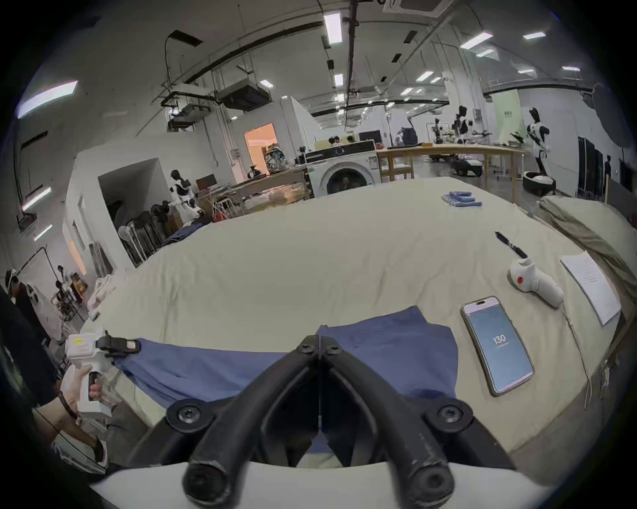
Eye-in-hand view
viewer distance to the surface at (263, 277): 0.47 m
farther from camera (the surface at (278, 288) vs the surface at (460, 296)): the surface at (278, 288)
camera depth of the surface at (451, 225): 0.45 m
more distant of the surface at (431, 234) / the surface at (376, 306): the surface at (431, 234)
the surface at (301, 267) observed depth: 0.47 m
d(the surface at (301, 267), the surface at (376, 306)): 0.22 m
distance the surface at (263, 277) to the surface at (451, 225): 0.54 m
